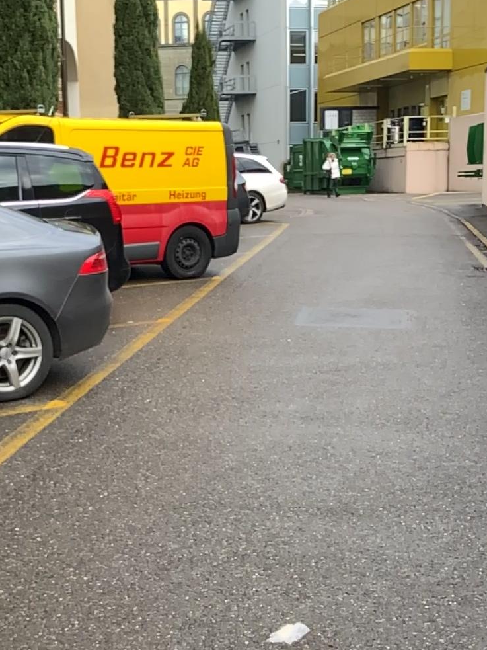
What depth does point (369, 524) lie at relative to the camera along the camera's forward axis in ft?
14.4

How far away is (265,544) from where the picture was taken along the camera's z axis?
4.19m

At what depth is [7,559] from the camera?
3994 mm

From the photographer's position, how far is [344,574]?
3.91 metres

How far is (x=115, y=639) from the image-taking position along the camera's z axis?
3367 mm

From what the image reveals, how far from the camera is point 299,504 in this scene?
4623 millimetres
